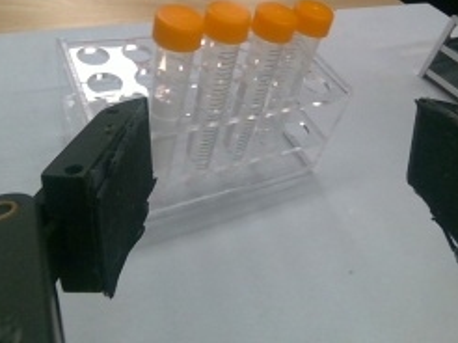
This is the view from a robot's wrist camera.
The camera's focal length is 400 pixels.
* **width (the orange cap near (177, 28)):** 0.019 meters
